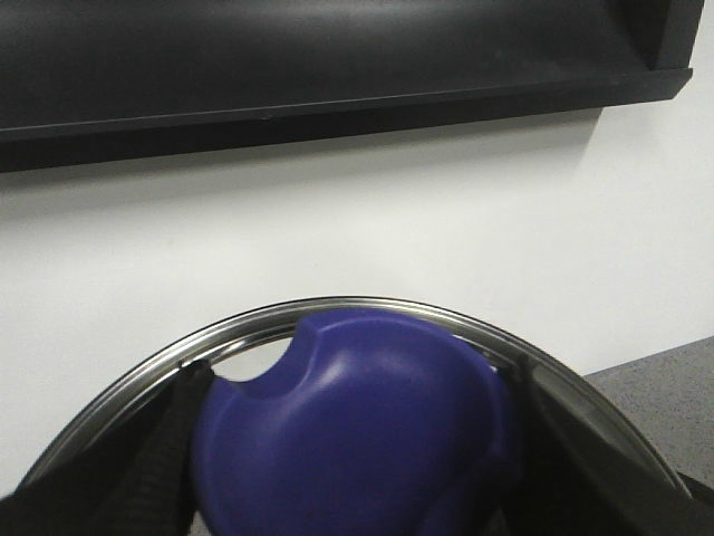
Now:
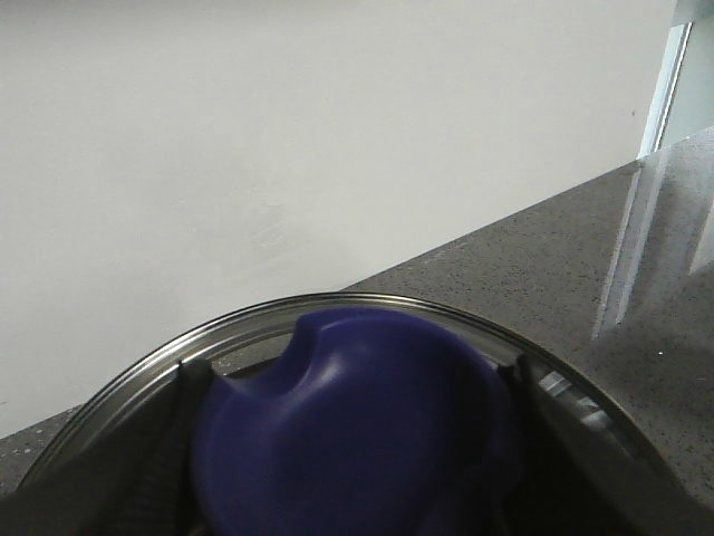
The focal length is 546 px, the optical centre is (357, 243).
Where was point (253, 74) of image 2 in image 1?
[486, 225]
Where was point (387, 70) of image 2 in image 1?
[584, 223]
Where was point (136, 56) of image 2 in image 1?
[416, 214]
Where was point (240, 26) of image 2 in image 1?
[483, 194]
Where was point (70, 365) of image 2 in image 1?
hidden
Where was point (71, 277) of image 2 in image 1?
hidden
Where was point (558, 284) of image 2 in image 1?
out of view
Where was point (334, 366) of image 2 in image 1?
moved
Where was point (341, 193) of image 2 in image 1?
[535, 315]
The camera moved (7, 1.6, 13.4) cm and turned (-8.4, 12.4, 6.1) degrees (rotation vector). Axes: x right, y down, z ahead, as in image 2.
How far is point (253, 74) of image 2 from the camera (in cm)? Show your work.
Same point in image 1: (486, 225)
Lens distortion: small
Without the rotation = (486, 225) rotated by (8.4, -12.4, -6.1) degrees = (360, 138)
Shift in x = 360 - 253 = 107 px
Pixels from centre = 360 - 357 = 3 px
Depth = (focal length * move right - pixels from centre * move ahead) / shift = (546 * 7 - 3 * 13.4) / 107 = (3822 - 40.2) / 107 = 3781.8 / 107 = 35.3 cm
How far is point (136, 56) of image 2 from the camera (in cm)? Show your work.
Same point in image 1: (416, 214)
Lens distortion: small
Without the rotation = (416, 214) rotated by (8.4, -12.4, -6.1) degrees = (290, 132)
Shift in x = 290 - 136 = 154 px
Pixels from centre = 290 - 357 = -67 px
Depth = (focal length * move right - pixels from centre * move ahead) / shift = (546 * 7 - (-67) * 13.4) / 154 = (3822 - (-897.8)) / 154 = 4719.8 / 154 = 30.6 cm
